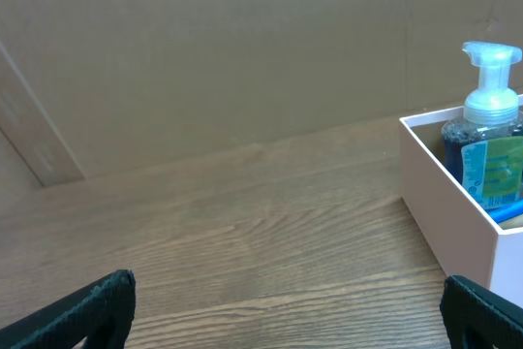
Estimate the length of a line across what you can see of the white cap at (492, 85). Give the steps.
True size ≈ 6.8 cm
Opposite edges: (492, 43), (492, 124)
Size in the image = 124 − 43 = 81 px
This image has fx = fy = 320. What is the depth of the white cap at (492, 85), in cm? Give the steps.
Distance = focal length × true size / size in the image = 320 × 6.8 / 81 = 26.9 cm
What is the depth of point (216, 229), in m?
0.410
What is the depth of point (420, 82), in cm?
58.2
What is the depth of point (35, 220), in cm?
53.7
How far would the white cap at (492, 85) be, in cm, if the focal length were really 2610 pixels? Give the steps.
Distance = focal length × true size / size in the image = 2610 × 6.8 / 81 = 219.1 cm
